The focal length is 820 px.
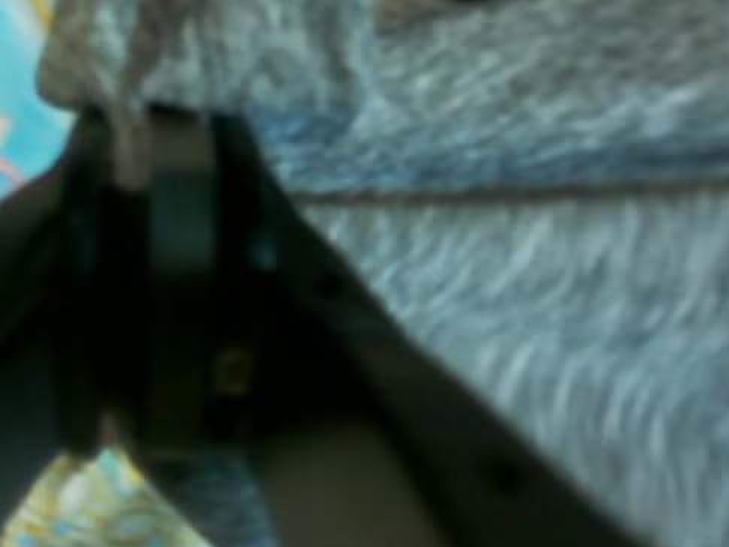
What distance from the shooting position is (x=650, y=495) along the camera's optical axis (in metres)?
0.159

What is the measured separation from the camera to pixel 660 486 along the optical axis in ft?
0.522

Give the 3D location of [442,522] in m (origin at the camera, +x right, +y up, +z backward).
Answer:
(0.005, -0.018, -0.065)

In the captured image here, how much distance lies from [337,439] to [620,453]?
0.298 ft

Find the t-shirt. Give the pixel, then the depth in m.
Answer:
[686, 340], 0.158 m

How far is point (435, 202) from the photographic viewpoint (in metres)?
0.151

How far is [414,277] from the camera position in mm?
152

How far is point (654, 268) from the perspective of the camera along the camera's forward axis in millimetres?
156

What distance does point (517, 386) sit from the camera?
0.155 m

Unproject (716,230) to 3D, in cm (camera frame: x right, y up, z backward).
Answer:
(5.7, 0.8, -15.6)

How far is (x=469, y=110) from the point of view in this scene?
14.3cm

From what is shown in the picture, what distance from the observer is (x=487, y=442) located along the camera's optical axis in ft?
0.241
